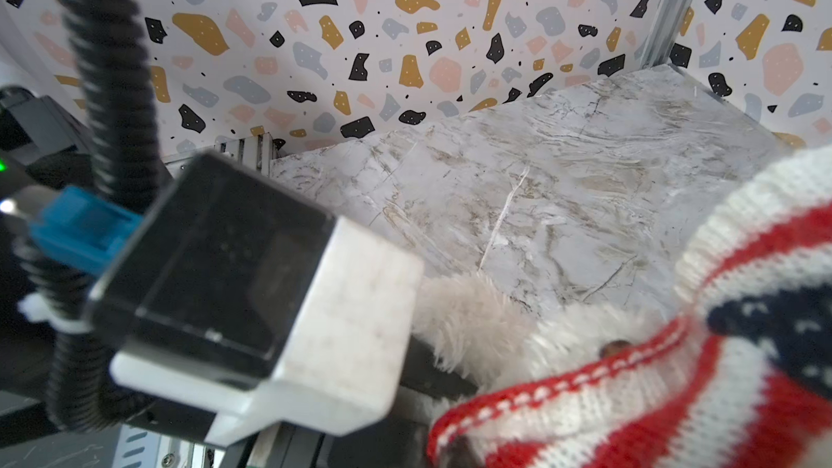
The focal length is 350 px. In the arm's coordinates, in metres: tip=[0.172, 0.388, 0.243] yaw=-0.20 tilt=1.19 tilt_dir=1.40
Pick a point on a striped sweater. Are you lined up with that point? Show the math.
Striped sweater: pixel (772, 363)
Spot straight below the gripper: (430, 444)
Error right in the picture ~ 0.063 m
Error up in the picture ~ 0.001 m
Picture right, in the arm's axes = (cos(yaw), sin(yaw)) = (cos(-0.20), sin(-0.20)) = (0.980, -0.199)
Picture up, in the arm's axes = (-sin(yaw), cos(yaw)) = (0.199, 0.980)
Move = error right * picture right + error up * picture up = 0.063 * (0.980, -0.199) + 0.001 * (0.199, 0.980) = (0.062, -0.012) m
Goal = tip + move = (0.172, 0.388) + (0.062, -0.012) = (0.234, 0.376) m
Length of the move = sqrt(0.062**2 + (-0.012)**2) = 0.063 m
Lined up (within 0.02 m)? 0.063 >= 0.02, so no
